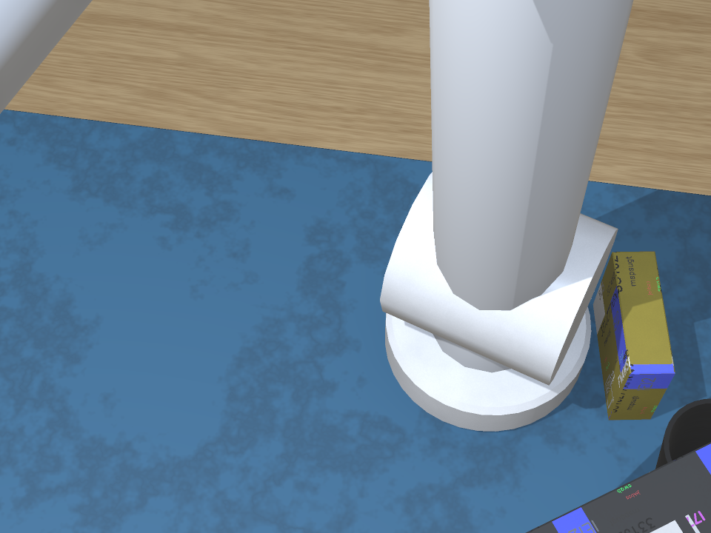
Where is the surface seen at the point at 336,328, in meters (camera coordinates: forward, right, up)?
(0.848, -0.013, -0.043)

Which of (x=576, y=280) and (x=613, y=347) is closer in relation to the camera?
(x=576, y=280)

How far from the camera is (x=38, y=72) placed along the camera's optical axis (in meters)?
2.08

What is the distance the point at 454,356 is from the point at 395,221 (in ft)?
0.46

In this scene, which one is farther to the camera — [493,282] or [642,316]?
[642,316]

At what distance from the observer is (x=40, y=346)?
33.07 inches

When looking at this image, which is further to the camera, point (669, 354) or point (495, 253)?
point (669, 354)

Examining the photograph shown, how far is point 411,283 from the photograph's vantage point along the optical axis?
725 mm

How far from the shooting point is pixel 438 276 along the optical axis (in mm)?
717

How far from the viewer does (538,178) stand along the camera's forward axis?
550mm

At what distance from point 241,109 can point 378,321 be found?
1242 mm

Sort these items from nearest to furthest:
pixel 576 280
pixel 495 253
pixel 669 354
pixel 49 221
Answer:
pixel 495 253
pixel 576 280
pixel 669 354
pixel 49 221

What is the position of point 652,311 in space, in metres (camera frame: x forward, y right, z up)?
(0.771, 0.188, -0.028)

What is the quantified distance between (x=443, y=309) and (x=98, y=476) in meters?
0.26

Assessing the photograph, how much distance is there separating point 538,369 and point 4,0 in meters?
0.57

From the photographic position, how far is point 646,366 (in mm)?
752

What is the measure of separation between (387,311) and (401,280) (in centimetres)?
4.2

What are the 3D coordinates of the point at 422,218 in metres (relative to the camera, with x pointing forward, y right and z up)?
(0.719, 0.040, 0.029)

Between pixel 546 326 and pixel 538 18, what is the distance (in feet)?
0.99

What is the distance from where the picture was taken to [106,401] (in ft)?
2.69

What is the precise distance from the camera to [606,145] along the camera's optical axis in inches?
78.81

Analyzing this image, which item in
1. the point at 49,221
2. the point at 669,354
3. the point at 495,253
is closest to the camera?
the point at 495,253

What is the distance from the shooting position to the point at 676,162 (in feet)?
6.51
